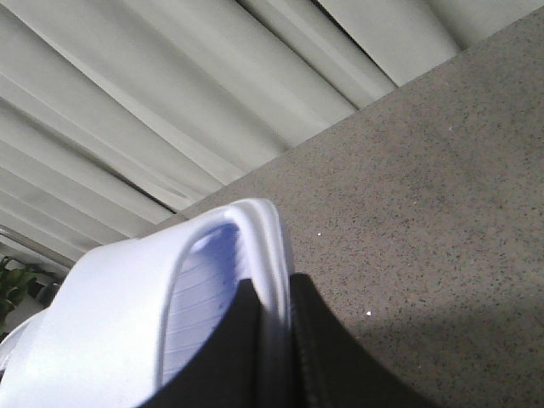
**Taking depth into account, what's the distance between pixel (379,311) and pixel (325,252)?**
13.0 centimeters

**Taking depth into account, what's the distance between pixel (501,371) and pixel (114,99)?**
76.8 centimeters

**Taking depth into account, what's the distance between pixel (412,225) and pixel (6,27)?**
70.9 centimeters

**What's the camera depth reading for pixel (363,352)?**
7.7 centimeters

**Of pixel (114,99) and pixel (412,225), which one is farther from the camera?**
pixel (114,99)

**Tell me if pixel (6,27) is beyond 30 centimeters from the camera. True or false?**
true

